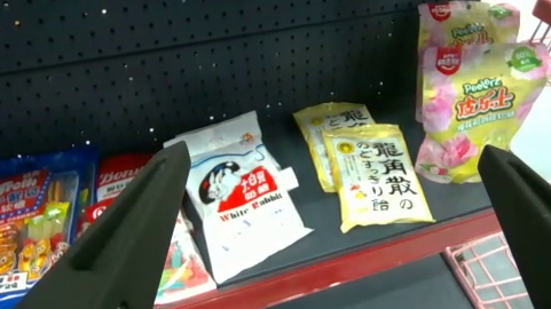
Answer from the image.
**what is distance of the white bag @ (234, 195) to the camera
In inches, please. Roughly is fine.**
The depth is 20 inches.

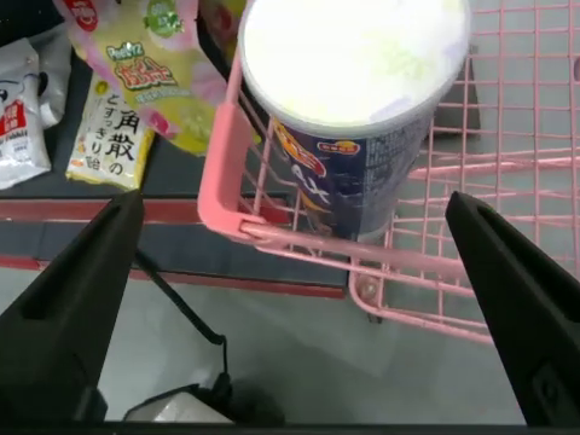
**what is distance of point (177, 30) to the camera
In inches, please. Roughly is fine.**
The depth is 13 inches.

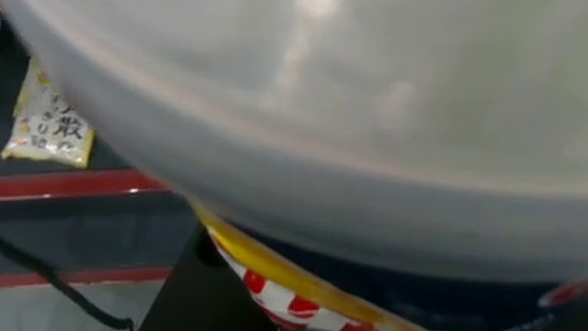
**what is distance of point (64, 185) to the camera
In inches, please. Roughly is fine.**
The depth is 32 inches.

